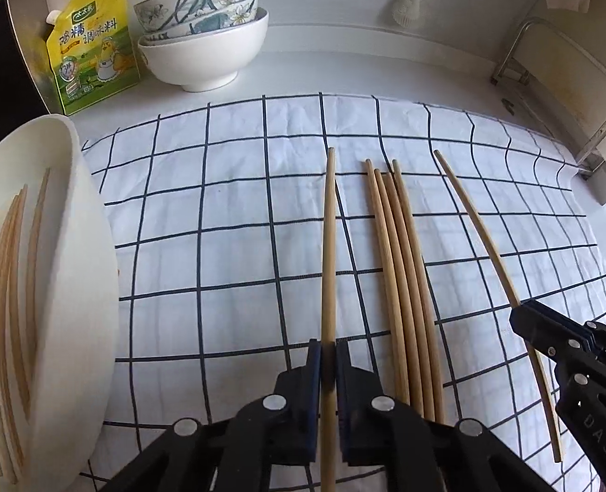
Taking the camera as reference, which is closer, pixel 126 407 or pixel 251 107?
pixel 126 407

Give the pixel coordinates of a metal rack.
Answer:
(575, 104)

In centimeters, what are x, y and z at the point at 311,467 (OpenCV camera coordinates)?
(0.2, 11.1, 11.2)

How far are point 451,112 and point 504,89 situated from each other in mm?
264

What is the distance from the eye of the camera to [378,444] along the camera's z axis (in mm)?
60

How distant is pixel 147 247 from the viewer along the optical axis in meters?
0.168

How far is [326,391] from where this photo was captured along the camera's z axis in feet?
0.353

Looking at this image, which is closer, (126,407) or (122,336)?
(126,407)

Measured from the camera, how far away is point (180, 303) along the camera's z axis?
0.498 ft

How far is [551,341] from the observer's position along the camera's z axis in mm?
95

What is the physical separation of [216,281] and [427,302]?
0.409 ft

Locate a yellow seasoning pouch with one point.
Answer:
(91, 49)

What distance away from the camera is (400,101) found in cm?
21.6

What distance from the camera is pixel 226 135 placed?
0.208 meters

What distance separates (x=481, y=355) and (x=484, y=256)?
0.074 meters

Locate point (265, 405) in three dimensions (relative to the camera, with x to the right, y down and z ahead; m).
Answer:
(-0.012, 0.046, 0.073)

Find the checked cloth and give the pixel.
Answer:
(217,253)

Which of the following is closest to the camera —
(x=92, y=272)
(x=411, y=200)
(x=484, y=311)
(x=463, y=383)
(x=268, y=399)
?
(x=268, y=399)

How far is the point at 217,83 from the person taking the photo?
258 mm

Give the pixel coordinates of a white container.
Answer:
(77,290)

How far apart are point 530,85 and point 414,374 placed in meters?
0.534
